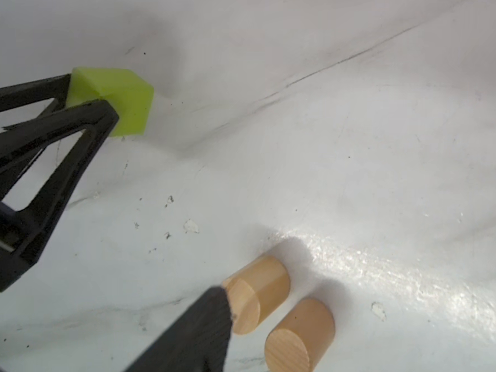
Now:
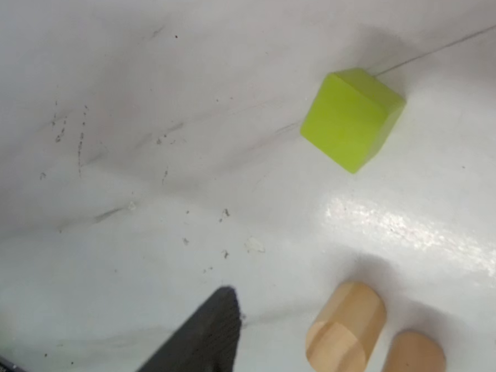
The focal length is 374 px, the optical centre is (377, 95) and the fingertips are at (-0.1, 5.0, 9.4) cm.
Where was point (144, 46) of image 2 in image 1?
[121, 60]
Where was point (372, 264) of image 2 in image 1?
[281, 240]
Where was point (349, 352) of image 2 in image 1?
[248, 303]
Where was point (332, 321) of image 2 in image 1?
[237, 278]
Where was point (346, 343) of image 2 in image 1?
[246, 296]
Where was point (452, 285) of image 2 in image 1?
[340, 256]
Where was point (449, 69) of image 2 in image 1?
[339, 80]
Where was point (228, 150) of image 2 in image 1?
[177, 146]
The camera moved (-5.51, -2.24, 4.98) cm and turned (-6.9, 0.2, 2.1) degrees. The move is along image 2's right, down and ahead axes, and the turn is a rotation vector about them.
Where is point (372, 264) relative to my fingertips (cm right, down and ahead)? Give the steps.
Match in image 1: (281, 240)
Lens distortion: small
Without the rotation = (281, 240) rotated by (6.9, -0.2, -2.1) degrees = (288, 194)
Shift in x = 288 − 372 = -84 px
Pixels from centre = 288 − 377 = -89 px
Depth = (focal length × move right − pixels from centre × move ahead) ÷ shift = (374 × (-5.51) − (-89) × 4.98) ÷ (-84) = (-2060.74 − (-443.22)) ÷ (-84) = -1617.52 ÷ (-84) = 19.3 cm
Right of the camera ≈ -0.2 cm
Down from the camera ≈ 8.2 cm
Offset = (right, down, depth) − fingertips = (-0.2, 8.2, 19.3) − (-0.1, 5.0, 9.4) = (-0.1, 3.2, 9.9) cm
Between the fingers? no
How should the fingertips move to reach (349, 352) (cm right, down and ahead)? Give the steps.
Match in image 1: (248, 303)
Lens distortion: small
Without the rotation = (248, 303) rotated by (6.9, -0.2, -2.1) degrees = (260, 252)
Shift in y = 252 − 352 = -100 px
Pixels from centre = 252 − 95 = 157 px
Depth = (focal length × move down − pixels from centre × move ahead) ÷ shift = (374 × (-2.24) − 157 × 4.98) ÷ (-100) = (-837.76 − 781.86) ÷ (-100) = -1619.62 ÷ (-100) = 16.2 cm
Right of the camera ≈ -1.2 cm
Down from the camera ≈ 10.4 cm
Offset = (right, down, depth) − fingertips = (-1.2, 10.4, 16.2) − (-0.1, 5.0, 9.4) = (-1.1, 5.4, 6.8) cm
Between the fingers? no
